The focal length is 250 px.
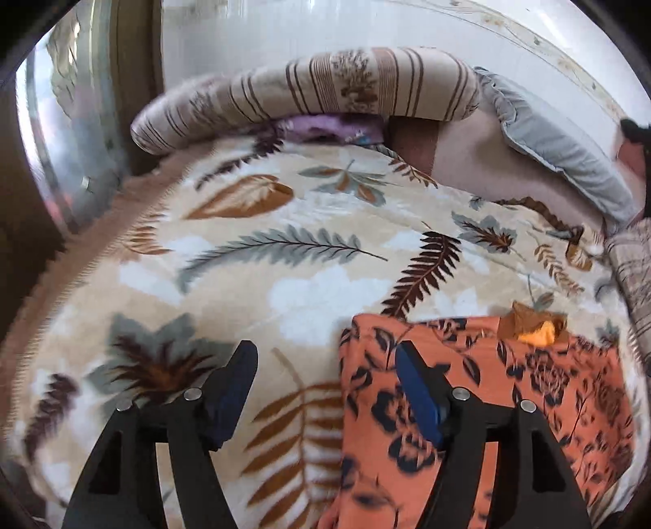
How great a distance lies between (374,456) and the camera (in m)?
0.13

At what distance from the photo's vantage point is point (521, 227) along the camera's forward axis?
15.76 inches

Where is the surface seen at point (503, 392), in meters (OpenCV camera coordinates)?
(0.167, 0.105, 0.170)

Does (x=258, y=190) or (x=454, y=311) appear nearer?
(x=454, y=311)

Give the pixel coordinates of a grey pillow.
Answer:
(562,151)

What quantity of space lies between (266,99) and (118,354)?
0.44 metres

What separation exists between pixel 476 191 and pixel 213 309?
1.856ft

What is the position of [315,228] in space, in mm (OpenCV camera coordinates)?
(-11, -67, 322)

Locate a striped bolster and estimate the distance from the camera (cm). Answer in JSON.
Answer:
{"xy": [309, 90], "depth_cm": 33.1}

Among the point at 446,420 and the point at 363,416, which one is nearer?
the point at 446,420

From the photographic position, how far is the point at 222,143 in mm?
460

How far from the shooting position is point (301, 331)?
0.742 feet

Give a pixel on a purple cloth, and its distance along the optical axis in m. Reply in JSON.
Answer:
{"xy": [326, 126], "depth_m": 0.403}

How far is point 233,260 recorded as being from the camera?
276 mm

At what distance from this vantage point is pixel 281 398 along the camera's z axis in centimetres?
18.3

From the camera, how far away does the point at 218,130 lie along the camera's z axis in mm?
437

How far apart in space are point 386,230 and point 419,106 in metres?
0.25

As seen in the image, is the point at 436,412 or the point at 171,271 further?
the point at 171,271

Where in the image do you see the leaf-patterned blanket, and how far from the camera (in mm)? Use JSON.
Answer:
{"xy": [252, 261], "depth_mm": 277}

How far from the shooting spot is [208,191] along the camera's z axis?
373 millimetres

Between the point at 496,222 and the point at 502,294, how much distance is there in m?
0.20
